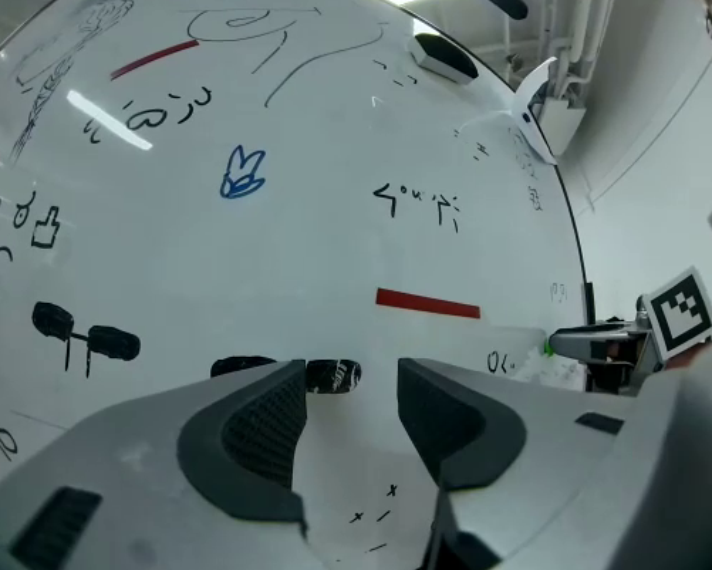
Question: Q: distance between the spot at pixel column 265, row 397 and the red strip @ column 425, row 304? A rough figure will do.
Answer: 5 in

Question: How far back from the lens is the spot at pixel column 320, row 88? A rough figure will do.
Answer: 5 in

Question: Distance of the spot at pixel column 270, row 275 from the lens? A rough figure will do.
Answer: 4 in

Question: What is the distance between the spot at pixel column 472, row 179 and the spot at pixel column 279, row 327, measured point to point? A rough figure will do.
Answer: 9 in

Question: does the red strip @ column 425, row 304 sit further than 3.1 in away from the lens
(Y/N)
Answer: Y

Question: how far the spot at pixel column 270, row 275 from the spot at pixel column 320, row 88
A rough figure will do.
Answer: 6 in

